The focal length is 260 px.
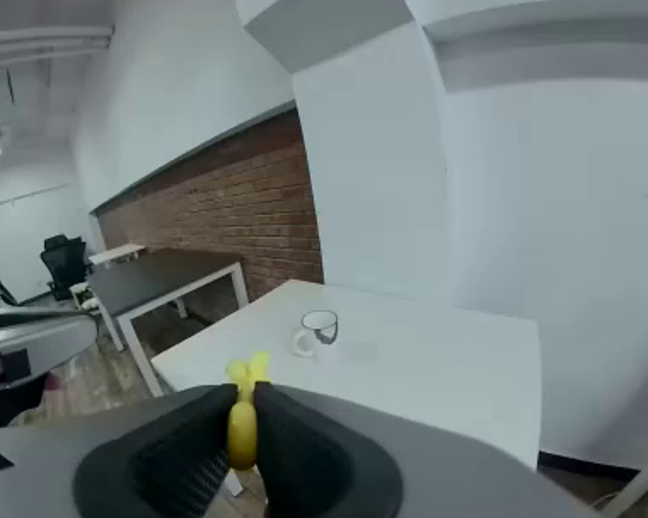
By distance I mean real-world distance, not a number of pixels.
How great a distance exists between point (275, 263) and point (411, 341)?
2.867 feet

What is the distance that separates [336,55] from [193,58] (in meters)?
0.811

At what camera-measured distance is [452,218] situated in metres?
0.639

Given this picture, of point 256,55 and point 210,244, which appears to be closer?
point 256,55

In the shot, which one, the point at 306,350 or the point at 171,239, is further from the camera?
the point at 171,239

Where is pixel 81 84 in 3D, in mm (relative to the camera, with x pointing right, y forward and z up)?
(-2878, 1934, 2304)

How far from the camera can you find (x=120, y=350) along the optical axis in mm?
1679

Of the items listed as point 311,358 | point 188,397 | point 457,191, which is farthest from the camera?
point 457,191

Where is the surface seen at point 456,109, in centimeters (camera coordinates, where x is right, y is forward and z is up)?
(39.3, 67.9, 41.0)

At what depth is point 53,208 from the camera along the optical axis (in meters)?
2.886

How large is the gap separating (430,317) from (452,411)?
289mm

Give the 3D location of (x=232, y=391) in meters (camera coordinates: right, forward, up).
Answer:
(-0.036, 0.098, -0.057)

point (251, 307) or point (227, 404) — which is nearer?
point (227, 404)

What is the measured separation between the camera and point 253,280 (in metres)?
1.472

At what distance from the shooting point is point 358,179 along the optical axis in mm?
732

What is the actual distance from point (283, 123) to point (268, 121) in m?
0.086

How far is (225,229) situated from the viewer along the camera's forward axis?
145.8cm

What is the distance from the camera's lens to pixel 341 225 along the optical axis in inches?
32.03

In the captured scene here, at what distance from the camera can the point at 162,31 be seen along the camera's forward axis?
37.66 inches

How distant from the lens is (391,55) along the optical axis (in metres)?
0.555

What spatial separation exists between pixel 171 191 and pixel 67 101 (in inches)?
114.83

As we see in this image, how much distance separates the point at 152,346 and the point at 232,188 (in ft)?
4.948

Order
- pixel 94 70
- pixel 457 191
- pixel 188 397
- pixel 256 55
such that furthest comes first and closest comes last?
pixel 94 70
pixel 256 55
pixel 457 191
pixel 188 397
